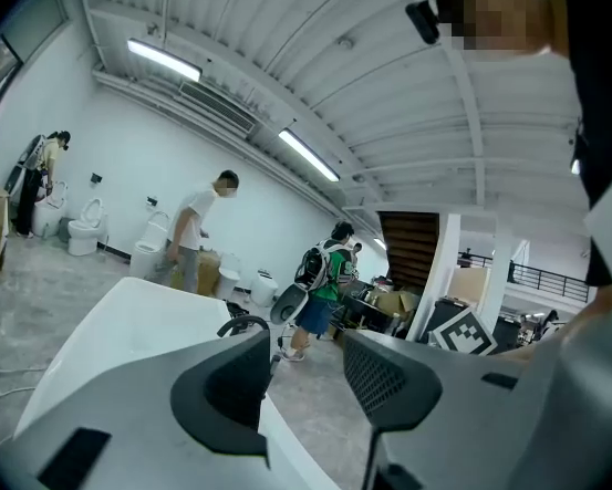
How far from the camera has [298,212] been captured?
394.1cm

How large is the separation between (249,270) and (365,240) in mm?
3611

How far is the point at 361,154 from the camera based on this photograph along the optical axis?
7.689ft

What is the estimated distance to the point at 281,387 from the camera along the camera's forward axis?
1.178m

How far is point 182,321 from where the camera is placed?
36.81 inches

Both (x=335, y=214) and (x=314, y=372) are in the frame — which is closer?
(x=314, y=372)

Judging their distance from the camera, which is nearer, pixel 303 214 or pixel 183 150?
pixel 183 150

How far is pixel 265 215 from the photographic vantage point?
347.4cm

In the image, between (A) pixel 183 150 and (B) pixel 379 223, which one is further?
(B) pixel 379 223

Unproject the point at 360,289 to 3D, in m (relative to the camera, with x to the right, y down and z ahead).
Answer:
(0.973, 0.792, 2.842)

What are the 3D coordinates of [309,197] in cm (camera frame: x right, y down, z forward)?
(7.8, -113.5, 389.2)

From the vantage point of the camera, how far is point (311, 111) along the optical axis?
1840 mm

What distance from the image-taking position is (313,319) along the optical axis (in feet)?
5.258

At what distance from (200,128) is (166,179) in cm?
109.1

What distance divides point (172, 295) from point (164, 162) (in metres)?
2.664

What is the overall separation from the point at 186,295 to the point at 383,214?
3.688 metres

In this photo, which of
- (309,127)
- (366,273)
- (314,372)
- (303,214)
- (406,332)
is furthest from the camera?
(366,273)

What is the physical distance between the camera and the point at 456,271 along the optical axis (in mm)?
3088

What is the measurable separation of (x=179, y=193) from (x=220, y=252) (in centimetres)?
132.3

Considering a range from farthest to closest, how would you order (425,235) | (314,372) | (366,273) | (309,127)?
1. (366,273)
2. (425,235)
3. (309,127)
4. (314,372)

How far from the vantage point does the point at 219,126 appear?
87.70 inches

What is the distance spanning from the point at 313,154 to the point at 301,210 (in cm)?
180.4

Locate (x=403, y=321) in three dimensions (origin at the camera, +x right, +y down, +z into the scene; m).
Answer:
(1.481, 1.155, 2.174)
